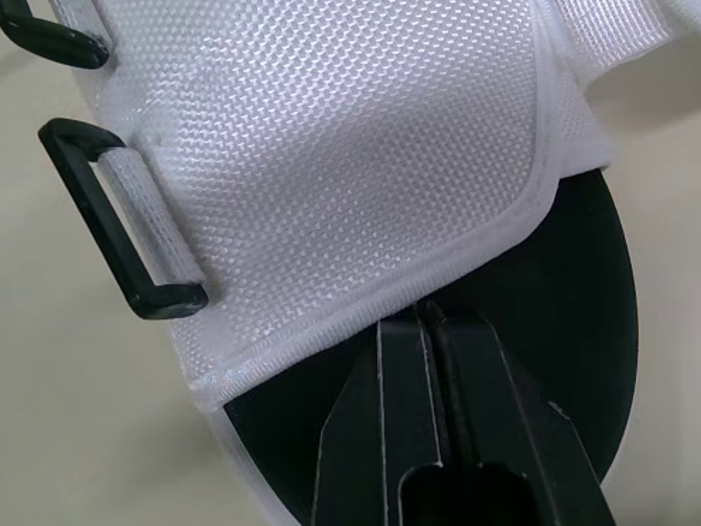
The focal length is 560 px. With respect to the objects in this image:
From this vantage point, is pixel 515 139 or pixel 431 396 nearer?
pixel 431 396

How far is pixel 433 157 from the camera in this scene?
9.4cm

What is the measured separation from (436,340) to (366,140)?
36mm

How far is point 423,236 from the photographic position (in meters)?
0.093

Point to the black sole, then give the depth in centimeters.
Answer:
[582,307], 10.1 centimeters

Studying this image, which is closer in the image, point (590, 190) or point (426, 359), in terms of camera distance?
point (426, 359)

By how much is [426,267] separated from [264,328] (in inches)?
1.15

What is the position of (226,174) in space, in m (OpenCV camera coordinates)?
(-0.021, -0.015, 0.094)

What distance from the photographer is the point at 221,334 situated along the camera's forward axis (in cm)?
9.5

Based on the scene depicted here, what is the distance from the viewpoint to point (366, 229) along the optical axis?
9.3 cm

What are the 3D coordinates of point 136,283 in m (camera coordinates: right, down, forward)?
(-0.034, 0.003, 0.088)

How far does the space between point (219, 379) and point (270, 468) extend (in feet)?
0.060

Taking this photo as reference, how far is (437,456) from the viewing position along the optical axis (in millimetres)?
61

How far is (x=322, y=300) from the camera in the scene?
0.303 feet

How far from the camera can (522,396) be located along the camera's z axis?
2.68 inches

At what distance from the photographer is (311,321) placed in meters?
0.092

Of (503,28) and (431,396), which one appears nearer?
(431,396)

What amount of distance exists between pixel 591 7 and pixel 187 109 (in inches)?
3.29
